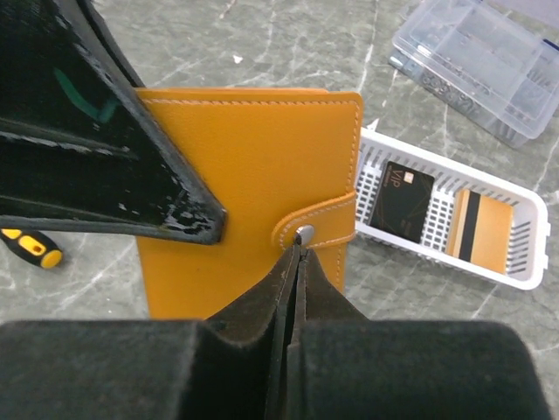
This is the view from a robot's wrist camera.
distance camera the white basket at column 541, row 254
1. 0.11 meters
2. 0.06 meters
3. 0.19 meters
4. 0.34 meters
4.

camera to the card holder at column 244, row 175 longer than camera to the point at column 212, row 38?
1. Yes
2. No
2.

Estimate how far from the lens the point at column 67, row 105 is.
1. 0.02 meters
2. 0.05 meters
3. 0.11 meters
3.

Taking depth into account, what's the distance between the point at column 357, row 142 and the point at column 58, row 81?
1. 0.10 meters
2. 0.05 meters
1.

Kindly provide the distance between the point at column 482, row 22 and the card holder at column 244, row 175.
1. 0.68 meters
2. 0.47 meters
2.

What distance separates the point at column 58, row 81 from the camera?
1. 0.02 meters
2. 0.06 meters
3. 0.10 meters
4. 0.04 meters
3.

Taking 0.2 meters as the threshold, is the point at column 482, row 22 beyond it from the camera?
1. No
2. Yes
2.

